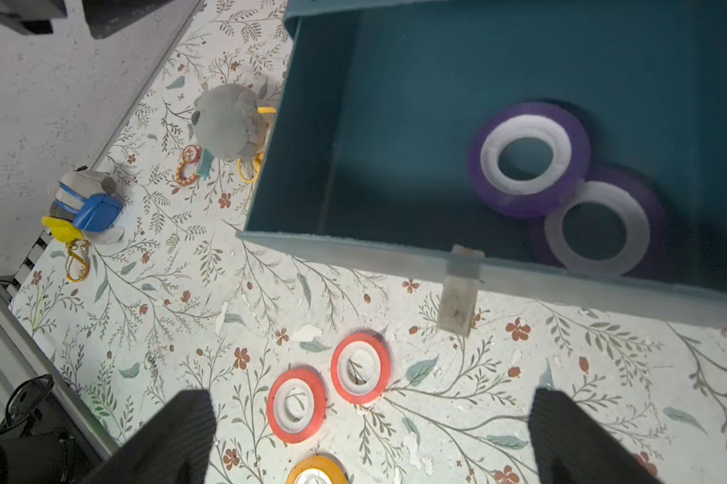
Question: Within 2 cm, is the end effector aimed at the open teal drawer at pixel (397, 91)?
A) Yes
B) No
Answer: B

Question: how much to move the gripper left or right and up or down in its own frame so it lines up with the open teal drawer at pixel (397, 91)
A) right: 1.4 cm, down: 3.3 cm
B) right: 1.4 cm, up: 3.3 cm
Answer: B

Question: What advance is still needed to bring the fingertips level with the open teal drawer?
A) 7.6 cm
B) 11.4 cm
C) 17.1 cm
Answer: C

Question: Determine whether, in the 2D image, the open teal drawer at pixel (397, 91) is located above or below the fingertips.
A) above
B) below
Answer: A

